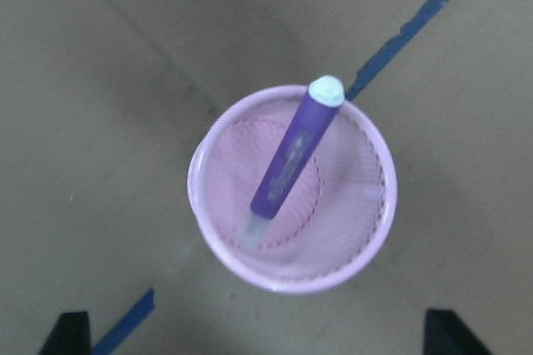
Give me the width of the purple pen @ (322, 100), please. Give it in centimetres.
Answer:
1.4 cm
